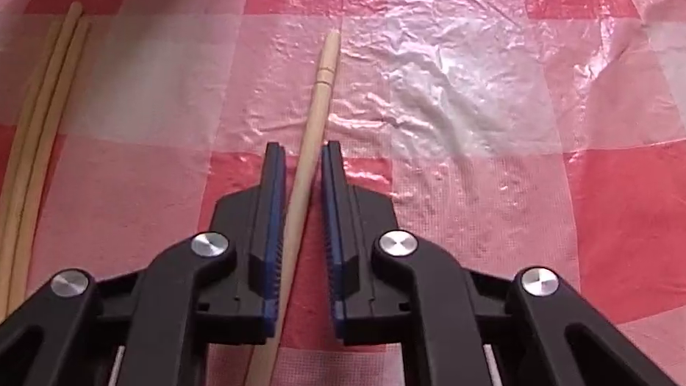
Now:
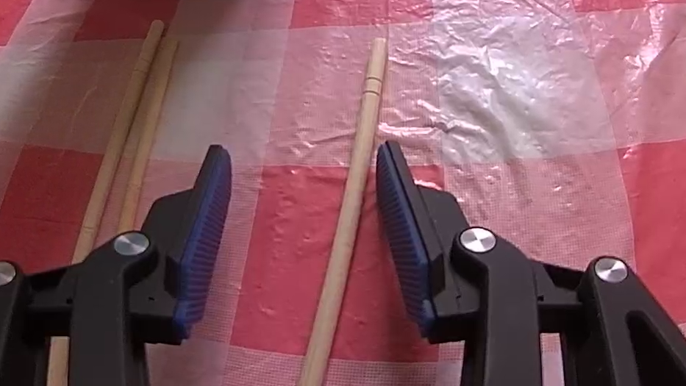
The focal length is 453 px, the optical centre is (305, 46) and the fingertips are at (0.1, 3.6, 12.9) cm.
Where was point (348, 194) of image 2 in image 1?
[297, 183]
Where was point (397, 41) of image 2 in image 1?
[350, 34]
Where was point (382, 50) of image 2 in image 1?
[335, 42]
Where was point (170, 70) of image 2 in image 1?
[120, 50]
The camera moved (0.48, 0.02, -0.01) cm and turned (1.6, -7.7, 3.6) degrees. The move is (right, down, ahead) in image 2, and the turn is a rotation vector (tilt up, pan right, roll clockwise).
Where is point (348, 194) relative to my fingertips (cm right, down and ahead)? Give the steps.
Match in image 1: (297, 183)
Lens distortion: too large to triangulate
Estimated depth ≈ 12.6 cm
Right of the camera ≈ 1.3 cm
Down from the camera ≈ 4.3 cm
From the fingertips = (right, down, depth) − fingertips = (1.3, 4.3, 12.6) − (0.1, 3.6, 12.9) = (1.2, 0.7, -0.3) cm
Between the fingers? yes
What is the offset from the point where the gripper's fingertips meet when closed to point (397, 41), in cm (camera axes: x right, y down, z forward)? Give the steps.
Match in image 1: (350, 34)
Lens distortion: too large to triangulate
Estimated depth ≈ 16.0 cm
Right of the camera = (x − centre x) × depth / focal length = (397 − 305) × 16.0 / 453 = 3.2 cm
Down from the camera = (y − centre y) × depth / focal length = (41 − 46) × 16.0 / 453 = -0.2 cm
From the fingertips = (right, down, depth) − fingertips = (3.2, -0.2, 16.0) − (0.1, 3.6, 12.9) = (3.1, -3.8, 3.1) cm
Between the fingers? no
